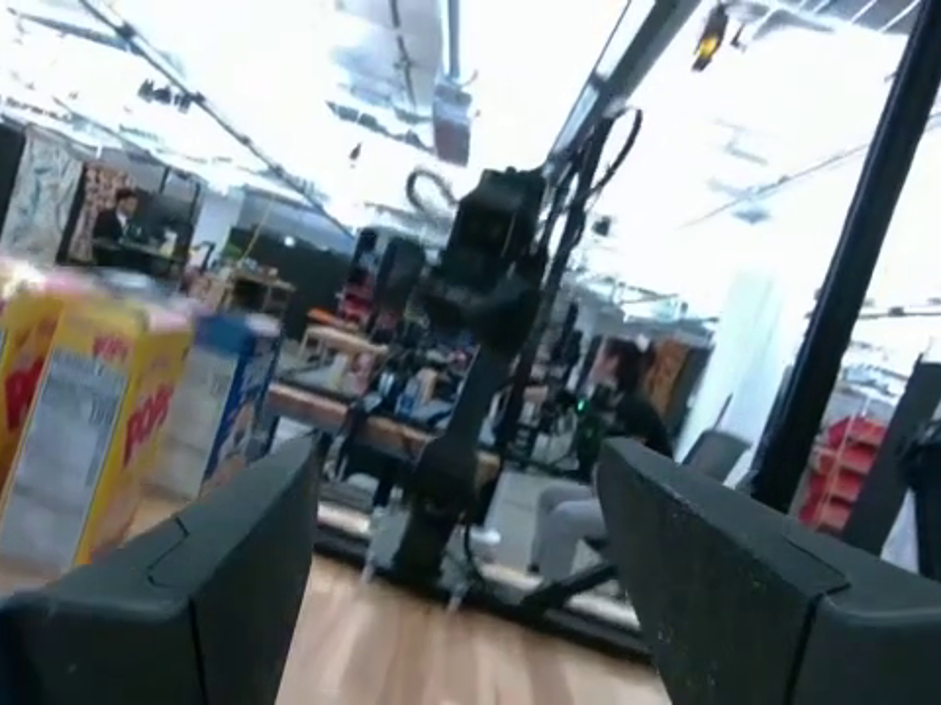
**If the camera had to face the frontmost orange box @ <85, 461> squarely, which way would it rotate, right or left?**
Left.

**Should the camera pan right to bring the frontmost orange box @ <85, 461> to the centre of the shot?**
No.

